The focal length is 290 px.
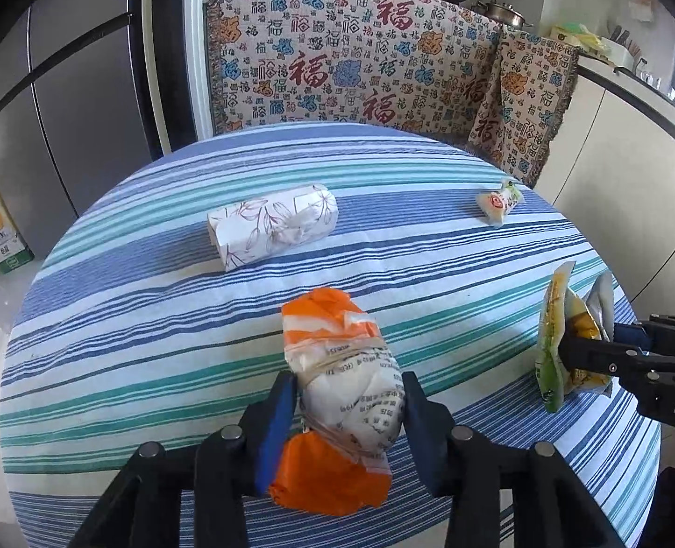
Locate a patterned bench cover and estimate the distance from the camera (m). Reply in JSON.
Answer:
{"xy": [351, 58], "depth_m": 0.695}

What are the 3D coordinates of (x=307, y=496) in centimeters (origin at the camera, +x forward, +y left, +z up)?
(7.6, 1.1, -7.6)

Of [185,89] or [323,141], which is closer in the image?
[323,141]

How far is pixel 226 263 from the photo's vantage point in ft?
0.56

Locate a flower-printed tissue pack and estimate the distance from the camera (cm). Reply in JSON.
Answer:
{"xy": [274, 224], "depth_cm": 17.0}

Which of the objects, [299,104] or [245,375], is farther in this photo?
[299,104]

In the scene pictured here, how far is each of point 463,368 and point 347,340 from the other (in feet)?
0.29

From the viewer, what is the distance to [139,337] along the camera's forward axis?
0.487 ft

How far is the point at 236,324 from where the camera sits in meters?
0.16

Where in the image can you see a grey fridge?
[71,95]

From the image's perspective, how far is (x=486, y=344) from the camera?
0.539 ft

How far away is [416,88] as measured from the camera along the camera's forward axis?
2.623ft

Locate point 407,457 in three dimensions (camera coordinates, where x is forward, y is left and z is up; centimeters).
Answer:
(11.7, -3.4, -9.0)

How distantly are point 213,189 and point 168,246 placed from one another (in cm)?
8.4

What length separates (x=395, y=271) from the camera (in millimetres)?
200

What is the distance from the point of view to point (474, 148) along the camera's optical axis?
3.035 feet

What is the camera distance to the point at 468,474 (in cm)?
5.1

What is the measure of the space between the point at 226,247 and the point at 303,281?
55mm

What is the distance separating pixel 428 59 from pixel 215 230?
0.95 metres

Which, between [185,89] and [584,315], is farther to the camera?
[185,89]
